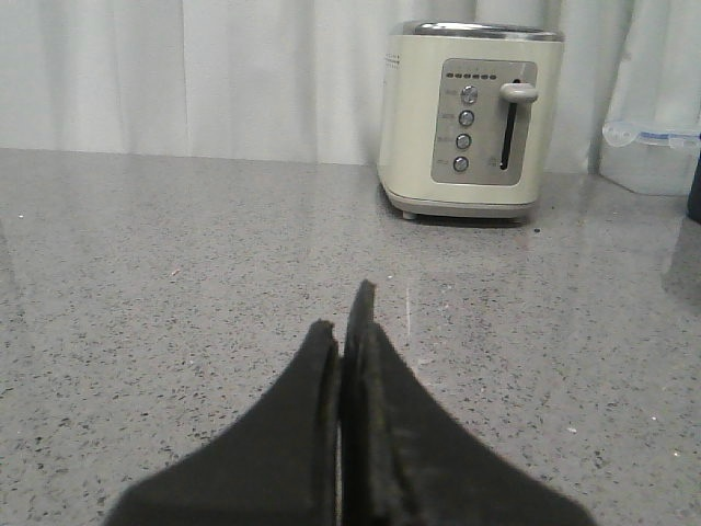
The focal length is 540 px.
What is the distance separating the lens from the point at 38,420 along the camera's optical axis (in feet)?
0.780

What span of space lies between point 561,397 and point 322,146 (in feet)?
1.762

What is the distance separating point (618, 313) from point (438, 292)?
11.6cm

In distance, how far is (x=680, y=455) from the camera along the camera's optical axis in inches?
9.18

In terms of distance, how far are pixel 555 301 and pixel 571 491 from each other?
0.570 ft

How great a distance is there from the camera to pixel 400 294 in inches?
14.52

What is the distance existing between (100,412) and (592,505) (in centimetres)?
20.9

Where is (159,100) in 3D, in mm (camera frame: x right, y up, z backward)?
(-254, 183, -716)

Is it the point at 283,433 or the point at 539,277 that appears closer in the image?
the point at 283,433

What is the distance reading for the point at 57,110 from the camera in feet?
2.363

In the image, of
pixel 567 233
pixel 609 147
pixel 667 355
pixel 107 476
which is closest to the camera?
pixel 107 476

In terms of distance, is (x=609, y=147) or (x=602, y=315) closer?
(x=602, y=315)

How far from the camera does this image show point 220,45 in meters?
0.692

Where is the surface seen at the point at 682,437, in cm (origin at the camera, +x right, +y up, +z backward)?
(15.0, -9.0, -24.4)

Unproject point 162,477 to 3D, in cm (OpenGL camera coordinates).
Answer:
(-2.1, -2.7, -6.1)

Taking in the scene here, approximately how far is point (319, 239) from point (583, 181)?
0.415 meters

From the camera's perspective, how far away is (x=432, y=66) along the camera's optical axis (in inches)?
18.05

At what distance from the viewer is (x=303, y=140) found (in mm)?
740

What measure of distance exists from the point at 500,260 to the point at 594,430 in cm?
19.9

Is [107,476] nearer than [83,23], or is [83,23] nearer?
[107,476]

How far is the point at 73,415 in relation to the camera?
0.791 ft

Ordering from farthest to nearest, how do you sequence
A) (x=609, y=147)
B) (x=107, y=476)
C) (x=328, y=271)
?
(x=609, y=147), (x=328, y=271), (x=107, y=476)

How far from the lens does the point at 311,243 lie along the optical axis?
17.76 inches
